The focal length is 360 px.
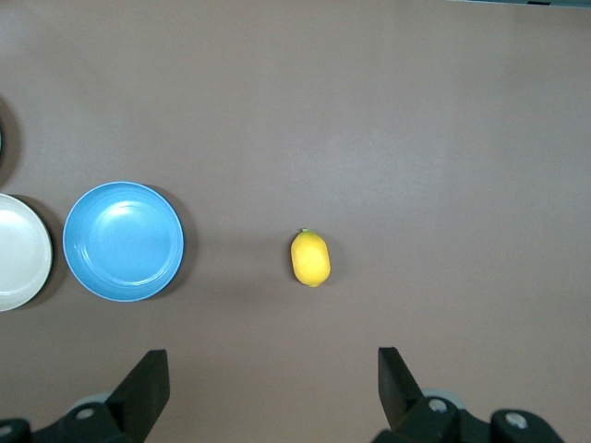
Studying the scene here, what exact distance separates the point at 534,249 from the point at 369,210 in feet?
0.946

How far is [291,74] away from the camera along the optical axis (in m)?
0.589

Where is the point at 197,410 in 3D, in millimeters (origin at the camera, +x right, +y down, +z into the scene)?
(-176, 329, 622)

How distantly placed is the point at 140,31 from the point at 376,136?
427 millimetres

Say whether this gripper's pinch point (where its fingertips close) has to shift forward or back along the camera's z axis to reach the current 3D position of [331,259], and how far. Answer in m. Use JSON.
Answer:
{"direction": "forward", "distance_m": 0.441}

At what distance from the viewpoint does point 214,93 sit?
0.591 meters

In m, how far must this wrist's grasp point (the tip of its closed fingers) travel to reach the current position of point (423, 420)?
0.080

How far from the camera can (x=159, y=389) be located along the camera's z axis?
140 millimetres

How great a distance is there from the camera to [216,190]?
0.600 metres

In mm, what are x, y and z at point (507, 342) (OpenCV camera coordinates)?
(362, 207, 611)

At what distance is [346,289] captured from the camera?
608mm

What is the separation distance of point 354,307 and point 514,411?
0.520m

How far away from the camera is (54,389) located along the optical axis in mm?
623

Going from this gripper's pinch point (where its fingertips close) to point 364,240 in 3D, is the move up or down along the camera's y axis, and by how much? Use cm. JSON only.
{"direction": "up", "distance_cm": 3.0}

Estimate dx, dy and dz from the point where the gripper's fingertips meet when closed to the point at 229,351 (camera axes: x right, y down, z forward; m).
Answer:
(-0.107, 0.162, 0.452)

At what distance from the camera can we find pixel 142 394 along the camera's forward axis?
124 millimetres

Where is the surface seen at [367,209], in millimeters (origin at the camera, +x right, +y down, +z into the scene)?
(116, -23, 600)

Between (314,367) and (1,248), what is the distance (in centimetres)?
56.9

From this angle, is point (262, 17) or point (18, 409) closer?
point (262, 17)

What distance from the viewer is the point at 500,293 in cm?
60.6

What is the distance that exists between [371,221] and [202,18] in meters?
0.436

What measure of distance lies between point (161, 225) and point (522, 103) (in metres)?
0.633

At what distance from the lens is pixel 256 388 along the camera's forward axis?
2.031 feet
